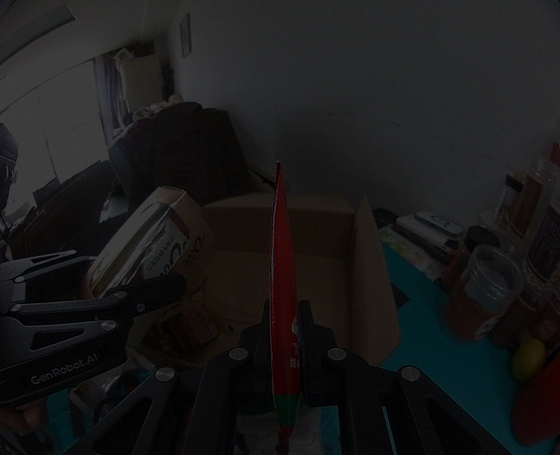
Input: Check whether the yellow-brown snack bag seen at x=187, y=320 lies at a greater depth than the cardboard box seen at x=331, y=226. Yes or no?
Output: no
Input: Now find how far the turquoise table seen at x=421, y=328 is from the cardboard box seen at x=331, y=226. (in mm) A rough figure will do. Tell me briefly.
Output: approx 196 millimeters
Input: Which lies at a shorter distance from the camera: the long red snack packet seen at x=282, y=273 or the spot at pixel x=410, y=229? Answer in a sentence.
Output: It's the long red snack packet seen at x=282, y=273.
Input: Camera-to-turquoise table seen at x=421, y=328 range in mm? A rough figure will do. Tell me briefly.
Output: Around 257 millimeters.
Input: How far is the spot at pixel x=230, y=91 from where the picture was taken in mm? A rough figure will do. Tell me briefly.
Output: Estimated at 1072 millimeters.
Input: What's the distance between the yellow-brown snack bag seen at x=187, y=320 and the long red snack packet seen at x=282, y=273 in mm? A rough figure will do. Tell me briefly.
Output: Around 184 millimeters.
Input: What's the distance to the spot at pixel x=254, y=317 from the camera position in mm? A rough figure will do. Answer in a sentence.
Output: It's roughly 293 millimeters from the lens.
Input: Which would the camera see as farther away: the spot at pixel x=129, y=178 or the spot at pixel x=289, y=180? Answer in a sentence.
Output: The spot at pixel x=289, y=180, it's more distant.
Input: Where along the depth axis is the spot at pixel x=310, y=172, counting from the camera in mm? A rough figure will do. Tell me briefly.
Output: Close to 762 millimeters.
